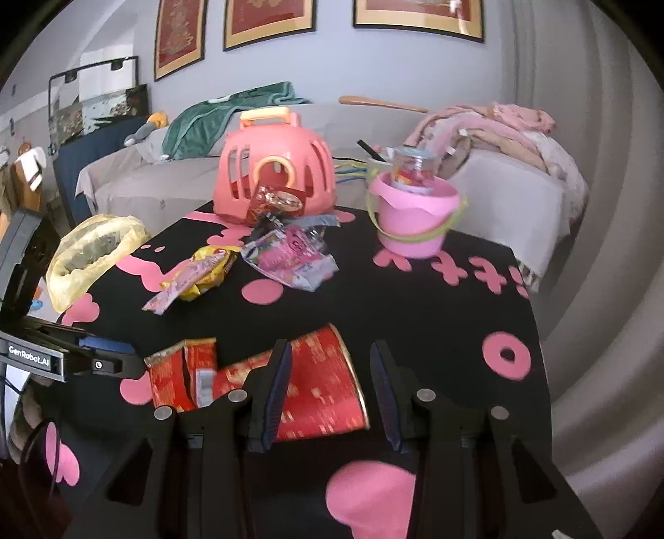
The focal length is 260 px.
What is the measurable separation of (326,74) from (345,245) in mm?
1319

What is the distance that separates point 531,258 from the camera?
17.89 inches

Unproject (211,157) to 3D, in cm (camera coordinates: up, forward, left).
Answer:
(75.7, 130.5, 72.1)

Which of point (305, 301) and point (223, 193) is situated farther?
point (223, 193)

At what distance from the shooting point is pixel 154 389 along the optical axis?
0.158 m

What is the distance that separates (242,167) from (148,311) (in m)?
0.238

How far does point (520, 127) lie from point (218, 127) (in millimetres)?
1498

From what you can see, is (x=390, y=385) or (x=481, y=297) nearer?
(x=390, y=385)

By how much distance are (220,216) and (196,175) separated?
35.14 inches

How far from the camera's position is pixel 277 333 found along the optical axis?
0.225 metres

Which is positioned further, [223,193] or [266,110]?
[223,193]

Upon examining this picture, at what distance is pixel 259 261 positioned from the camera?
0.947 ft

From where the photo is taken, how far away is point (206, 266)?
10.21 inches

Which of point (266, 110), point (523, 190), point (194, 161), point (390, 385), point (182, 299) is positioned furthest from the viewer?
point (194, 161)

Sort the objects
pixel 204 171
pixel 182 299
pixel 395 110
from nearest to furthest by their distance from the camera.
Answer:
1. pixel 182 299
2. pixel 395 110
3. pixel 204 171

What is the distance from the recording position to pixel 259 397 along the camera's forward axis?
0.078m

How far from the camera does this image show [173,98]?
141.9cm

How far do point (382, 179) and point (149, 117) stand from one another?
2.429 meters

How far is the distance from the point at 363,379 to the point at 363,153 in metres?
1.094

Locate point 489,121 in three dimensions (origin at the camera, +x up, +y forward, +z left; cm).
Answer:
(39.9, 45.1, -39.9)

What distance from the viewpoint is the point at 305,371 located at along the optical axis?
0.435ft

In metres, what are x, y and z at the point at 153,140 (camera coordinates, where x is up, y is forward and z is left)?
(1.126, 1.439, 1.406)

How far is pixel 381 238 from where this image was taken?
33.5 cm
